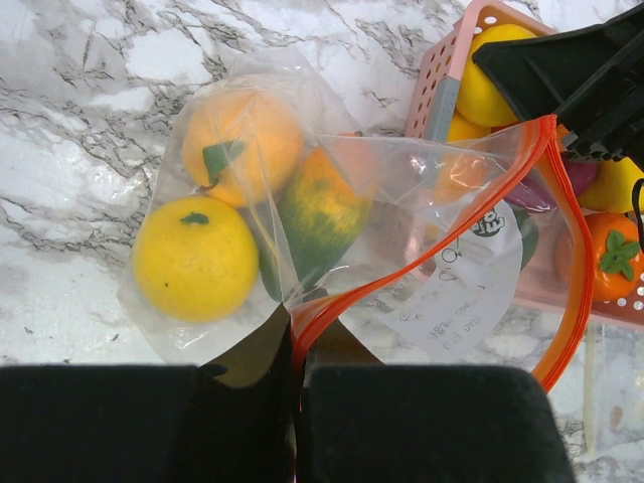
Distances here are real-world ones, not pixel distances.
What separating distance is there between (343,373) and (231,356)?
56 mm

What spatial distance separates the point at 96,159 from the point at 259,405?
0.292 meters

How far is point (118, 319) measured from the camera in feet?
0.962

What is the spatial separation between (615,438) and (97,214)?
629 millimetres

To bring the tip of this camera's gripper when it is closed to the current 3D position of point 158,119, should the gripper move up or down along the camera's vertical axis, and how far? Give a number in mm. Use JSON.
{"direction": "up", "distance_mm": 113}

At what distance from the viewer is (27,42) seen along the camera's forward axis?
0.259m

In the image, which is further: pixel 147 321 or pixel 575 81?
pixel 147 321

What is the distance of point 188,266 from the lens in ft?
0.701

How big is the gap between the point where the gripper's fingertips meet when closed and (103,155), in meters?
0.217

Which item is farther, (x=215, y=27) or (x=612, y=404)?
(x=612, y=404)

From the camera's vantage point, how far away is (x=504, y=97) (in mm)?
267

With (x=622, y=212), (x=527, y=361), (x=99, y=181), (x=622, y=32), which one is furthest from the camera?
(x=527, y=361)

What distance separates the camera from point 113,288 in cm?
29.0

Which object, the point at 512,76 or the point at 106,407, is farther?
the point at 512,76

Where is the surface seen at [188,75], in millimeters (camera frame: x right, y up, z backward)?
(-103, 128, -293)

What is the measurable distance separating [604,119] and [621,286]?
8.54 inches

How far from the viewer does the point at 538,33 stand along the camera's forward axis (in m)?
0.294

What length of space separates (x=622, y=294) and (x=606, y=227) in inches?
2.55

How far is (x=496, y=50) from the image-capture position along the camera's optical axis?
0.869 feet

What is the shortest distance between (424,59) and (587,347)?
378 mm

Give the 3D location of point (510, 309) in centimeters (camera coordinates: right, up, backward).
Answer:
(19.6, -6.6, -41.5)

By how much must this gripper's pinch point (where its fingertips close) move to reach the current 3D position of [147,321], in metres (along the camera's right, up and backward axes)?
(-0.129, -0.038, -0.150)

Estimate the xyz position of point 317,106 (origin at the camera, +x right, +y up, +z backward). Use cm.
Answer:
(-0.7, 11.4, -31.9)

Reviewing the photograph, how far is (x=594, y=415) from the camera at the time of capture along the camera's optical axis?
47.7 cm

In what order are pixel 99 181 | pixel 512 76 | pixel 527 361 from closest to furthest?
pixel 512 76 < pixel 99 181 < pixel 527 361

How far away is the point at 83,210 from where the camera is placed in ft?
0.915

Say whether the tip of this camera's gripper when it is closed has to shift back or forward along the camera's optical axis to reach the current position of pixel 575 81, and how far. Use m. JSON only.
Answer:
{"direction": "forward", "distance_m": 0.082}
